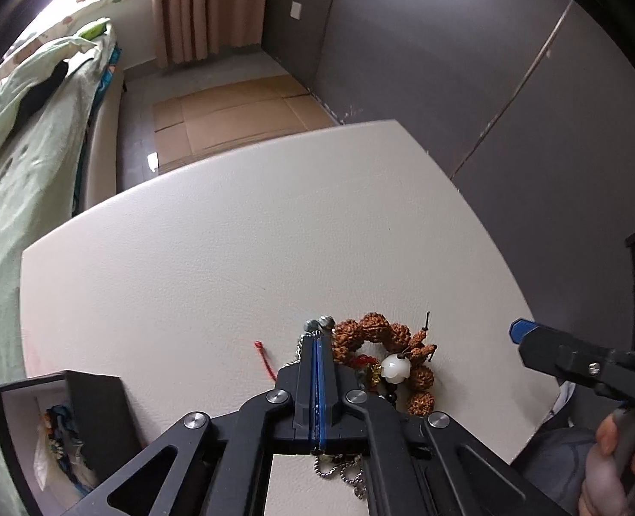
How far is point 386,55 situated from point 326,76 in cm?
34.6

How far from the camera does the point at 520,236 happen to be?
467 millimetres

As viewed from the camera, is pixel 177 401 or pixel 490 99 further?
pixel 490 99

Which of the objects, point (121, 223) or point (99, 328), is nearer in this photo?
point (99, 328)

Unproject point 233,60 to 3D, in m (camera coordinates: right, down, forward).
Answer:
(-0.458, -1.110, 1.115)

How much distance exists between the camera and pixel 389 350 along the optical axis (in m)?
0.150

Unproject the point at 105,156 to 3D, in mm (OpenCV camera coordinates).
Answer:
(-567, -286, 503)

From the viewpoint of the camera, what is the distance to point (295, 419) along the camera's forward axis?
0.070m

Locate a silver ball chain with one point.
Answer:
(342, 471)

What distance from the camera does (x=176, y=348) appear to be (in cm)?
14.0

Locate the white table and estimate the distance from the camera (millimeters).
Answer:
(183, 256), 166 millimeters

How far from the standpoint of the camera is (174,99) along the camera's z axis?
909 millimetres

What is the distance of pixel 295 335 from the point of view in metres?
0.157

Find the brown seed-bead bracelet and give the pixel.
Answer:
(393,355)

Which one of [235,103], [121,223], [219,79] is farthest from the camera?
[219,79]

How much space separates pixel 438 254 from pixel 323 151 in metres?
0.135

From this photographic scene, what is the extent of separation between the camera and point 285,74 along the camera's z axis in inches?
42.63

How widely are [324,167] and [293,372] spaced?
0.176m

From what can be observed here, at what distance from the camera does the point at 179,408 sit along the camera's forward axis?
4.90 inches

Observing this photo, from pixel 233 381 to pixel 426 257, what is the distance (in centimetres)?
16.5
